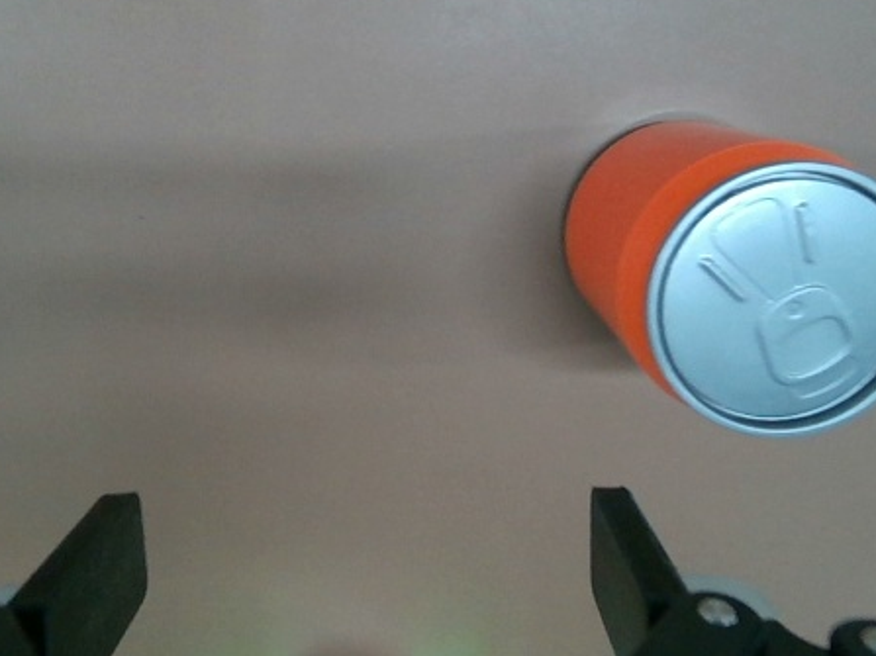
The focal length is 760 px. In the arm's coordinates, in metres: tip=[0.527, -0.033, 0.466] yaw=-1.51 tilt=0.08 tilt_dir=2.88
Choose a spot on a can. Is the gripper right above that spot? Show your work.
Can: at (759, 275)
Spot straight below the gripper: (413, 189)
Gap right in the image ≈ 0.198 m
Gap up in the image ≈ -0.021 m
Image right, in the arm's axes = (cos(yaw), sin(yaw)) = (cos(-1.51), sin(-1.51)) = (0.061, -0.998)
Image up, in the arm's axes = (-sin(yaw), cos(yaw)) = (0.998, 0.061)
Move = gap right * image right + gap up * image up = 0.198 * (0.061, -0.998) + (-0.021) * (0.998, 0.061) = (-0.009, -0.199) m
Goal = tip + move = (0.527, -0.033) + (-0.009, -0.199) = (0.518, -0.232) m
Length of the move = sqrt((-0.009)^2 + (-0.199)^2) = 0.199 m
Lined up (within 0.02 m)? 0.199 >= 0.02, so no
